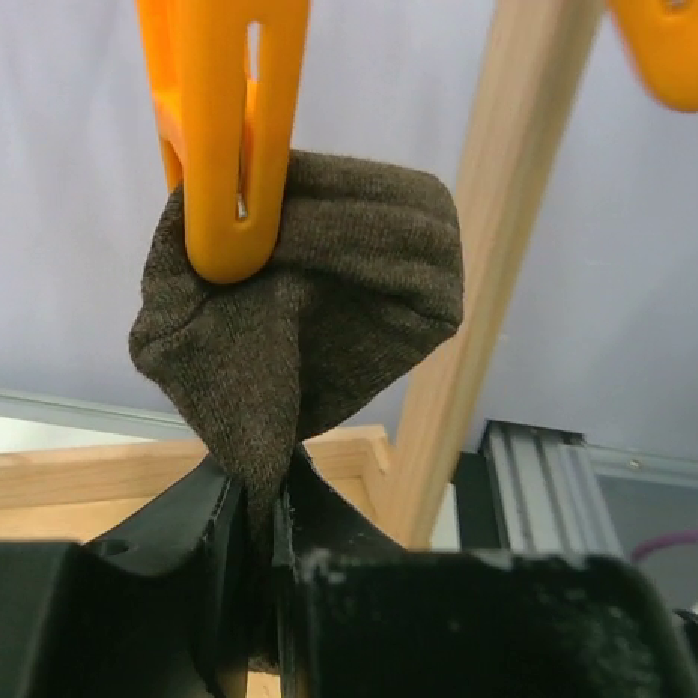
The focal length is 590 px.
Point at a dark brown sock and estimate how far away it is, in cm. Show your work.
Pixel: (265, 360)
Opposite edges: (186, 419), (391, 167)
Span in pixels = sqrt((391 - 186)**2 + (419 - 167)**2) = 325 px
True span ~ 5.8 cm
Distance from the camera = focal length * true span / span in pixels = 590 * 5.8 / 325 = 10.5 cm
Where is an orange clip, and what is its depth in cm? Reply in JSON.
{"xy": [224, 121], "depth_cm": 7.8}
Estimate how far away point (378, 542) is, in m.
0.077
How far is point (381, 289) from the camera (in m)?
0.105
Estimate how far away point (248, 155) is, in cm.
8.7
